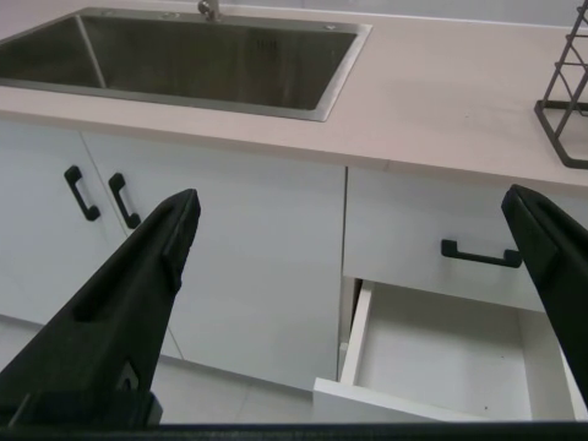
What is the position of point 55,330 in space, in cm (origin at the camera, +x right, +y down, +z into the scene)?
(-4.5, 2.1, 8.0)

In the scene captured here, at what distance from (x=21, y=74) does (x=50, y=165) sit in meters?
0.308

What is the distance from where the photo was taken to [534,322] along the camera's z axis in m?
0.659

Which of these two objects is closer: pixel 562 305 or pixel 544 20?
pixel 562 305

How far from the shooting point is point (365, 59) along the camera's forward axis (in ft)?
2.307

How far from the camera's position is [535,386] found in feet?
2.041

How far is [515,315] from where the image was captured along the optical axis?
0.748 m

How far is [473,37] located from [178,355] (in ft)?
3.155

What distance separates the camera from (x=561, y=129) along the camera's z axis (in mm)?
459

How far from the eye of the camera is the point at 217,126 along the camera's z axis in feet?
1.727

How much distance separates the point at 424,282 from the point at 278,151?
0.294 meters

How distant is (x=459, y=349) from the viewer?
712mm

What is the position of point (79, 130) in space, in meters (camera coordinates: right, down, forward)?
(-0.288, -0.121, 0.564)

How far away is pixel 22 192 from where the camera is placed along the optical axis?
28.61 inches

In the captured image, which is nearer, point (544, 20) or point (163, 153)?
point (163, 153)

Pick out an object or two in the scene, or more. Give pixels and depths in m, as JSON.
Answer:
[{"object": "steel sink", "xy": [168, 55], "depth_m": 0.949}, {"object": "white drawer", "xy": [450, 355], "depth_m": 0.706}]

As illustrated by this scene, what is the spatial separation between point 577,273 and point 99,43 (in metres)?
1.118

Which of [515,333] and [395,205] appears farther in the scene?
[515,333]
